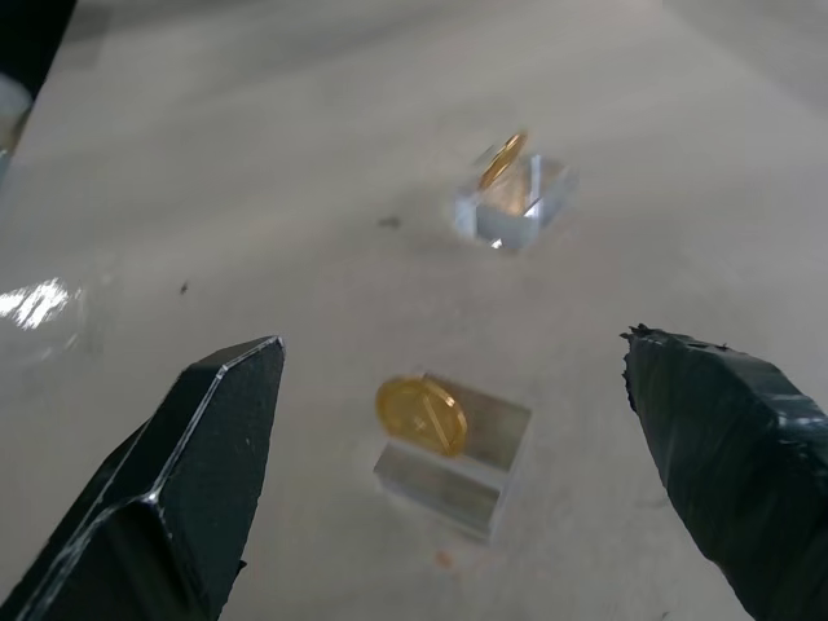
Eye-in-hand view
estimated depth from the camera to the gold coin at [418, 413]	0.13m.
